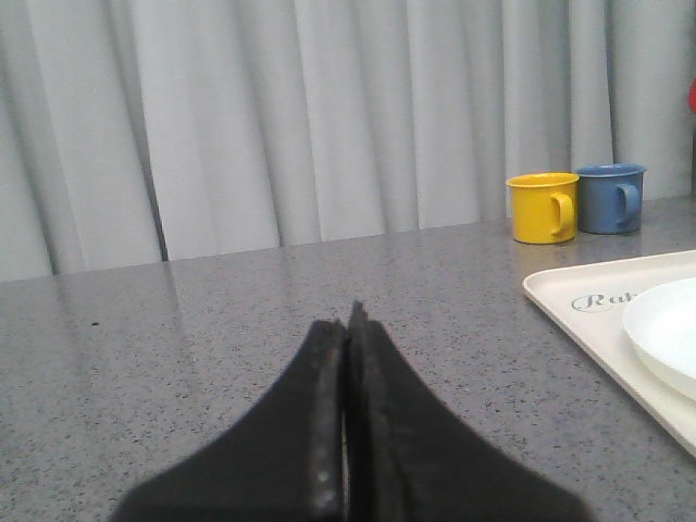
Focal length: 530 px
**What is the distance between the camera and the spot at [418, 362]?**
14.4 inches

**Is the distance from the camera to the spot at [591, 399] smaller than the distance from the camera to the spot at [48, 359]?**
Yes

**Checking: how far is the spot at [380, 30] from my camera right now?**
26.6 inches

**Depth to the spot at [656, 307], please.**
14.5 inches

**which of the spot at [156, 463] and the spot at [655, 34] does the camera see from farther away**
The spot at [655, 34]

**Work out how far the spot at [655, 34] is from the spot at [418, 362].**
22.7 inches

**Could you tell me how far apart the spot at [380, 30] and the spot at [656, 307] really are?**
18.5 inches

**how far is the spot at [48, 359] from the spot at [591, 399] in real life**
16.6 inches

